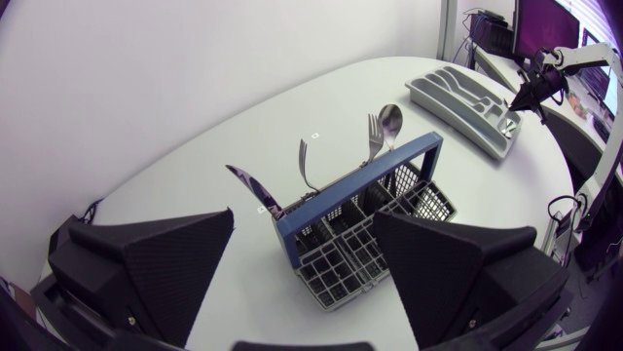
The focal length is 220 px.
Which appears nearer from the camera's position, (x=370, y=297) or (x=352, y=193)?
(x=352, y=193)

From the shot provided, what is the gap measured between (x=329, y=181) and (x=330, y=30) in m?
0.576

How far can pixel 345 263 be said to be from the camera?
0.758ft

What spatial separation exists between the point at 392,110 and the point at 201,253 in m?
0.308

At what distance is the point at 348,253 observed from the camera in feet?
0.827

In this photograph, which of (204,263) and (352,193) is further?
(352,193)

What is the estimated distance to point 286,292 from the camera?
0.319 meters

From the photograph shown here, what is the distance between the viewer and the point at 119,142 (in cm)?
51.7

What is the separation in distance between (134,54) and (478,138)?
0.923 m

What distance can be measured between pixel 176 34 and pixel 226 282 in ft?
2.003

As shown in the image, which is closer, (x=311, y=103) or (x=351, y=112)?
(x=351, y=112)

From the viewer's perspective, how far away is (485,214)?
0.328 meters

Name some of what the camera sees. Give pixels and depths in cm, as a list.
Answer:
- knife (255, 188): 27.7 cm
- blue handle (360, 175): 19.2 cm

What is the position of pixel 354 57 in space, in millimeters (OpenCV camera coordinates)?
(220, -427, 839)

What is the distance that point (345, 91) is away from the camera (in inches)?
27.20

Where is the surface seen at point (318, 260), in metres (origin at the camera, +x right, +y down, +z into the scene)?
(0.019, 0.120, 0.240)

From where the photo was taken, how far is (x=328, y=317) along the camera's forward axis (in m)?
0.280

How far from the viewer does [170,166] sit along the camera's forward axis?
58.8 cm
